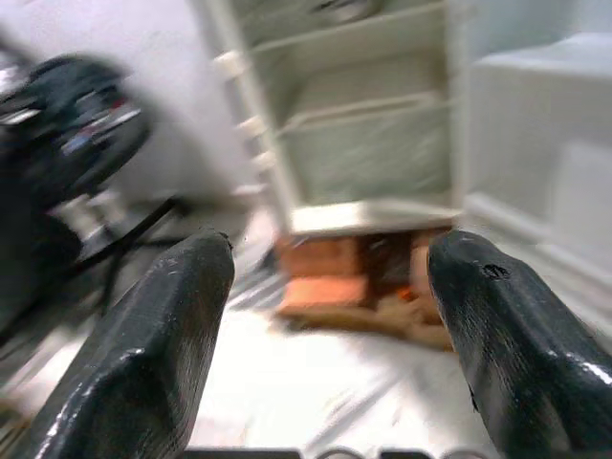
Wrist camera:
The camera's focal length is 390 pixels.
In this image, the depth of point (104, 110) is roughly 109.4 cm.
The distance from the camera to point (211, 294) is 8.2 cm.
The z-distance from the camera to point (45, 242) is 92.5 cm.
